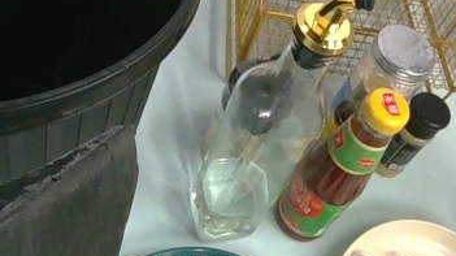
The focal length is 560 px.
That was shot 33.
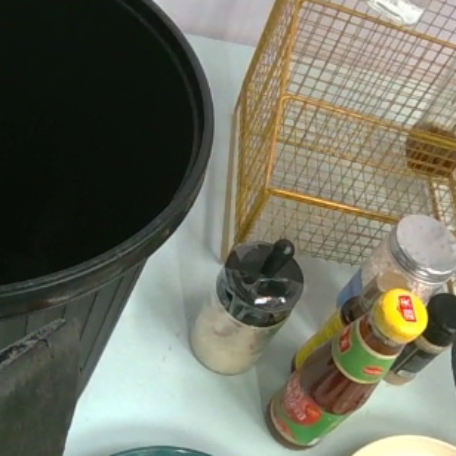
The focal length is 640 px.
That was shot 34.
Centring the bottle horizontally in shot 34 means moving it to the left.
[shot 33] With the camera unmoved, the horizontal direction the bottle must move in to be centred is left.
